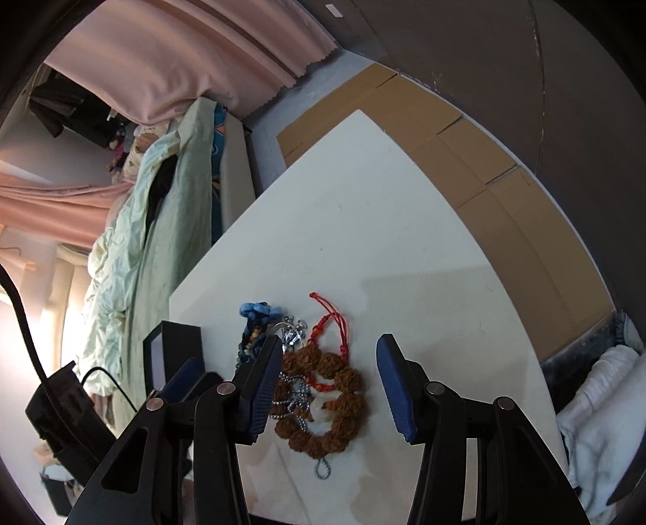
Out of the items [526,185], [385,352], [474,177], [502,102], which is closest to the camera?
[385,352]

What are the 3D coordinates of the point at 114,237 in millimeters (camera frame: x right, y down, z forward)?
(-1169, -227, 986)

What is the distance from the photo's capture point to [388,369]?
0.319 ft

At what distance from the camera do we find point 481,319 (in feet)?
0.400

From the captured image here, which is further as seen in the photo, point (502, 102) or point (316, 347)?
point (502, 102)

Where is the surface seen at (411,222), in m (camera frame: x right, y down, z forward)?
(0.058, -0.039, 0.163)

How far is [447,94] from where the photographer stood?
1.919 ft

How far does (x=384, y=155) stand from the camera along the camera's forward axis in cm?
18.8

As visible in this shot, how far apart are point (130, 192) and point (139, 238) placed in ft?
3.663

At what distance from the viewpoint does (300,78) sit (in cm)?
124.8

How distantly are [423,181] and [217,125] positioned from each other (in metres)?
1.218

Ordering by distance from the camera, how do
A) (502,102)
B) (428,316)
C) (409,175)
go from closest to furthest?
(428,316) < (409,175) < (502,102)

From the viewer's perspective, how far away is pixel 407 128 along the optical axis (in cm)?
69.9

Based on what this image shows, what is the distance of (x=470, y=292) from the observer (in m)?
0.130

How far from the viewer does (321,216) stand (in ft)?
0.710

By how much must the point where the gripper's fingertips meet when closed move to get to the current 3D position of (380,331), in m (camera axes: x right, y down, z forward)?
(0.034, -0.001, 0.032)

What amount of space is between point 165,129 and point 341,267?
1.770 m

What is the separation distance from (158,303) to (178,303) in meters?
0.132

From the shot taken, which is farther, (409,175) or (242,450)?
(242,450)

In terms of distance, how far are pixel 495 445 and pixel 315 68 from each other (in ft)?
5.958

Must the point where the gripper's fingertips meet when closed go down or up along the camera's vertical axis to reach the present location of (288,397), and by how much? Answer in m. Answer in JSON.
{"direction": "down", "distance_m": 0.061}

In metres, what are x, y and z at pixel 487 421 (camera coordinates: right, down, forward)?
(0.054, 0.048, 0.061)

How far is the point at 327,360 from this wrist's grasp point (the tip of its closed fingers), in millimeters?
42

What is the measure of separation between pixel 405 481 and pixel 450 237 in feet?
0.543

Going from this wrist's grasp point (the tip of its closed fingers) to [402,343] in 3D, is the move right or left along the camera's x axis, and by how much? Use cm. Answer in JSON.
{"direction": "right", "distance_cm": 4.7}

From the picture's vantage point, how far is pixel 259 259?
25.6 cm

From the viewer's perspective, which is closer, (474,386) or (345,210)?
(474,386)
